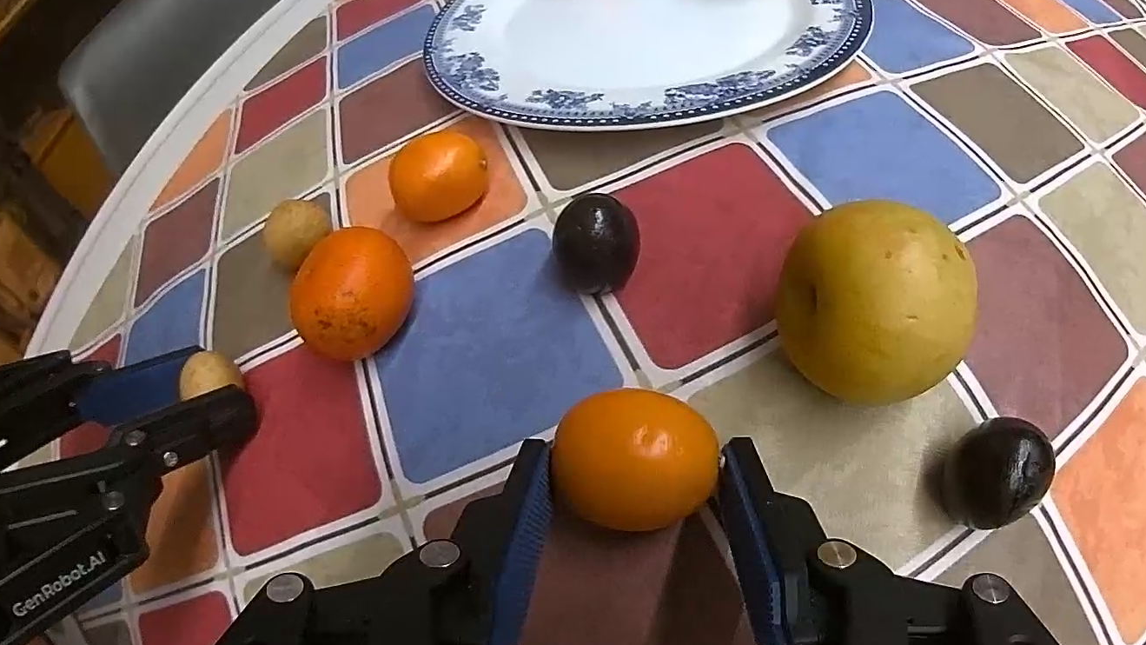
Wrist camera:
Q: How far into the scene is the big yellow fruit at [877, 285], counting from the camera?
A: The big yellow fruit at [877, 285] has a depth from the camera of 0.101 m.
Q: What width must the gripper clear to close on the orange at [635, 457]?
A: From the image, the width of the orange at [635, 457] is estimated at 0.036 m.
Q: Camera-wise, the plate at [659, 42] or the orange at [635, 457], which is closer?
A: Comparing how far the plate at [659, 42] and the orange at [635, 457] are from the camera, the nearer is the orange.
